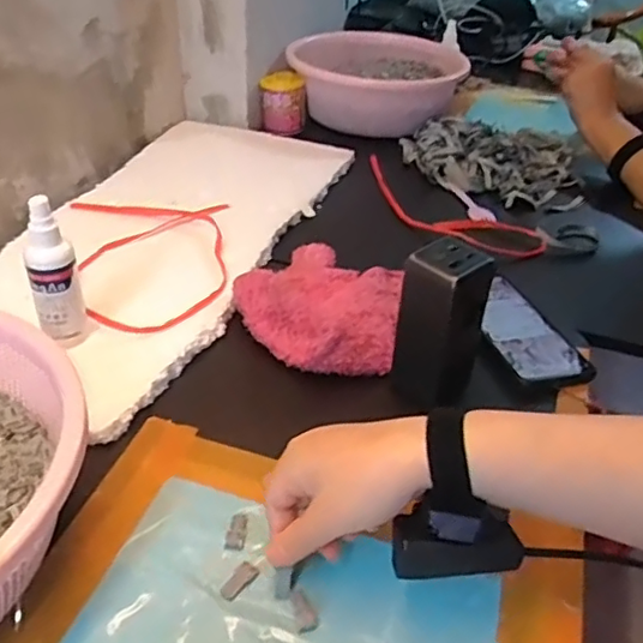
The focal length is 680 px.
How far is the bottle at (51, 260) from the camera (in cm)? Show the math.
Edges: (33, 196), (71, 345)
Actual span: about 12.1 cm
Span in pixels = sqrt((71 - 33)^2 + (345 - 196)^2) = 154 px
Distance = focal length * actual span / span in pixels = 680 * 12.1 / 154 = 53.4 cm
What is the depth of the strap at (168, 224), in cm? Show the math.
Edges: (77, 269), (226, 269)
Actual span: about 14.9 cm
Span in pixels = 226 - 77 = 149 px
Distance = focal length * actual span / span in pixels = 680 * 14.9 / 149 = 68.0 cm
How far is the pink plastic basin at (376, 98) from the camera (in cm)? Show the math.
Edges: (286, 62), (470, 69)
Actual span: about 26.7 cm
Span in pixels = sqrt((470 - 286)^2 + (69 - 62)^2) = 184 px
Distance = focal length * actual span / span in pixels = 680 * 26.7 / 184 = 98.7 cm
